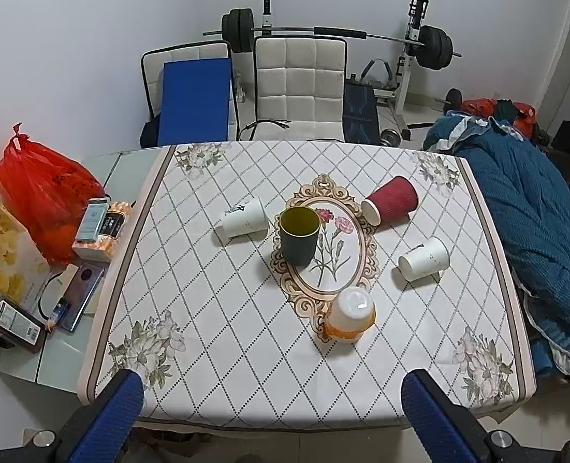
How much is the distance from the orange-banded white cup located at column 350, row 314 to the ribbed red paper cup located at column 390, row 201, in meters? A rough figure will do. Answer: About 0.29 m.
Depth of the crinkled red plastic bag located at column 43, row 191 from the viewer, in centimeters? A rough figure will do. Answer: Maybe 56 cm.
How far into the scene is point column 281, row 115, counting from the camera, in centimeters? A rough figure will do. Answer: I'd say 147 cm.
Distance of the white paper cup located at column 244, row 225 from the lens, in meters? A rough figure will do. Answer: About 0.63 m from the camera.
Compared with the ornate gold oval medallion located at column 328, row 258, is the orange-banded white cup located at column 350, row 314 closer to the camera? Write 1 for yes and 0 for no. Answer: 1
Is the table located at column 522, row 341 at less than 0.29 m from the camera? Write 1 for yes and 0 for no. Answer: 0
